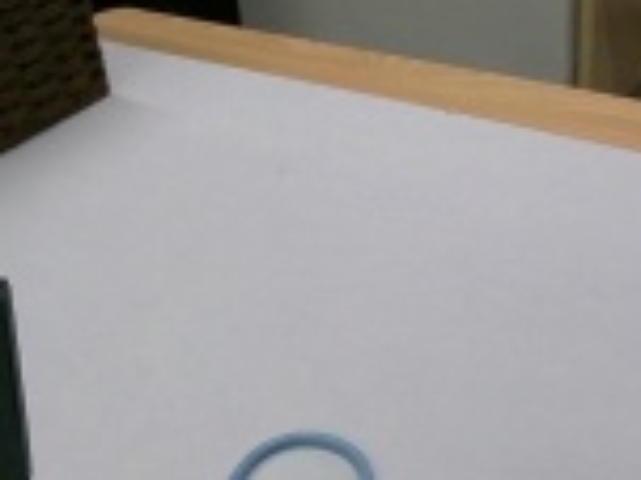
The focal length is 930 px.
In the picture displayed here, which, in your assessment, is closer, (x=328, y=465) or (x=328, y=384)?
(x=328, y=465)

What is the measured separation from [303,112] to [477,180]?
5.25 inches

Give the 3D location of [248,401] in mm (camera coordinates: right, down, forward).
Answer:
(-27, 61, 348)

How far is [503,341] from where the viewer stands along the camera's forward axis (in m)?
0.36

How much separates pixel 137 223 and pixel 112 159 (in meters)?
0.08

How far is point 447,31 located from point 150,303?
55.01 inches

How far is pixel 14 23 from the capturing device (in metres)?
0.54

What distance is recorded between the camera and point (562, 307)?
1.210ft

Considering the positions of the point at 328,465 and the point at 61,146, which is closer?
the point at 328,465

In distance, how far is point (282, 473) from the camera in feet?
1.04

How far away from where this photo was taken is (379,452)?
1.042ft

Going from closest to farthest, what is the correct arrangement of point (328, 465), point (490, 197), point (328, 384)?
point (328, 465)
point (328, 384)
point (490, 197)

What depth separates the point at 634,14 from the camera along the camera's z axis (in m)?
1.66

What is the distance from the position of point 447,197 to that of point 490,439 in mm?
161

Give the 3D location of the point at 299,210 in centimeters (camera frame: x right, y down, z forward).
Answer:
(-1.0, -1.4, 45.7)

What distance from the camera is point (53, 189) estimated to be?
509 millimetres

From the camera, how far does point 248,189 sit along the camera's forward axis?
1.582 ft

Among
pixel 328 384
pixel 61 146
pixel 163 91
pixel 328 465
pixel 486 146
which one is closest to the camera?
pixel 328 465

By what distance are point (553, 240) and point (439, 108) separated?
169mm

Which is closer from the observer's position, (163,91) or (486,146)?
(486,146)

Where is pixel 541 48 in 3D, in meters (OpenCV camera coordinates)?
(0.386, -0.332, 1.602)

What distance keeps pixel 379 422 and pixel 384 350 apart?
0.04 m

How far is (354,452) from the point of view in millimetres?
317
